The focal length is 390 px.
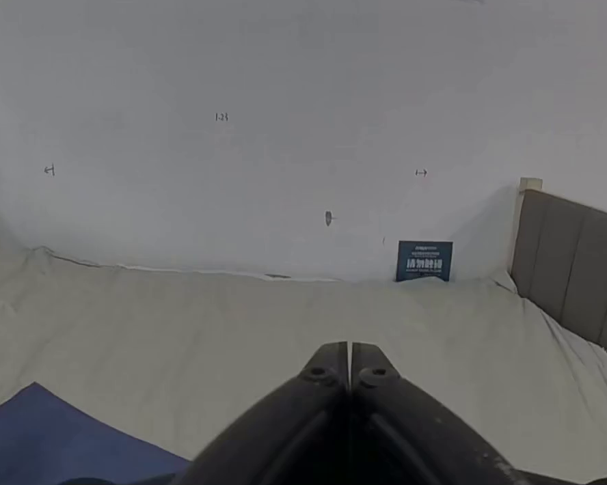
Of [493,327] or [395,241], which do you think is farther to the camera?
[395,241]

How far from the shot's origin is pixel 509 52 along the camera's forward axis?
987 millimetres

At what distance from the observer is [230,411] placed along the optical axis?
0.570 metres

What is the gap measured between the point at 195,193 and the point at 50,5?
2.883 feet

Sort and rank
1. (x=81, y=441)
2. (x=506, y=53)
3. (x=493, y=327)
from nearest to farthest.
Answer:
(x=81, y=441)
(x=493, y=327)
(x=506, y=53)

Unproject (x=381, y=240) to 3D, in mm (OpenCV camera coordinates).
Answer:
(238, -5, 1171)

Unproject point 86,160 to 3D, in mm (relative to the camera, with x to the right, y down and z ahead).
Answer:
(-726, -242, 1150)

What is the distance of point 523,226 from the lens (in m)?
1.005

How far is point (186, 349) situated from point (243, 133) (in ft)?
2.121

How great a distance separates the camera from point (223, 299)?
97.5 cm

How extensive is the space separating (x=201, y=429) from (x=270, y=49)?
0.973 metres

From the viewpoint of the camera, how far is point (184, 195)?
1162 millimetres

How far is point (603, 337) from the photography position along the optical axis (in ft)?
1.982

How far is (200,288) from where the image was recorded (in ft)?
3.371

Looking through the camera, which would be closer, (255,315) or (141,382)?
(141,382)

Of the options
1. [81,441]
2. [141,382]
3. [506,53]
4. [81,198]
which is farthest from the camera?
[81,198]

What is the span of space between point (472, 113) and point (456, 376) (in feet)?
2.604

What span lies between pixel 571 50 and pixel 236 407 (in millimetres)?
1379

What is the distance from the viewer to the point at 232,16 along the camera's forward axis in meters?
1.008

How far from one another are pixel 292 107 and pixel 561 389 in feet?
3.178

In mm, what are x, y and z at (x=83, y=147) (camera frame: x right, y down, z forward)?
(-739, -281, 1139)

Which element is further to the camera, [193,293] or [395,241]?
[395,241]

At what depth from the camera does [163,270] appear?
114.0 cm
